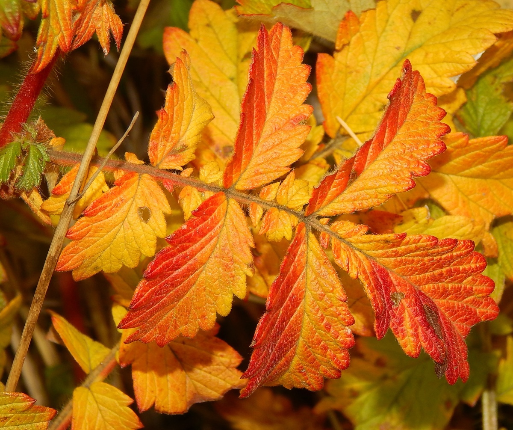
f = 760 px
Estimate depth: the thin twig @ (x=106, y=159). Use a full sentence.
From the lens, the thin twig @ (x=106, y=159) is about 18.5 centimeters away.
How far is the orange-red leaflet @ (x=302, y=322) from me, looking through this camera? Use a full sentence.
The z-distance from the camera to the orange-red leaflet @ (x=302, y=322) is 17.6 centimeters.
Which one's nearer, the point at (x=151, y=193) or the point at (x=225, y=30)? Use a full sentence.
Comparing how far the point at (x=151, y=193) and the point at (x=225, y=30) are from the camera, the nearer is the point at (x=151, y=193).
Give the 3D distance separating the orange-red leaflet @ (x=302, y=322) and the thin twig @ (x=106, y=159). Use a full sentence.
The distance separating the orange-red leaflet @ (x=302, y=322) and the thin twig @ (x=106, y=159) is roughly 6.1 centimeters.
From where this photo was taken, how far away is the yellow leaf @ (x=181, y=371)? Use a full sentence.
The camera sees the yellow leaf @ (x=181, y=371) at a depth of 20.5 centimeters.
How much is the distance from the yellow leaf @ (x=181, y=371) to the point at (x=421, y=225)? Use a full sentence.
The distance separating the yellow leaf @ (x=181, y=371) and the point at (x=421, y=225) is roughly 7.5 centimeters.
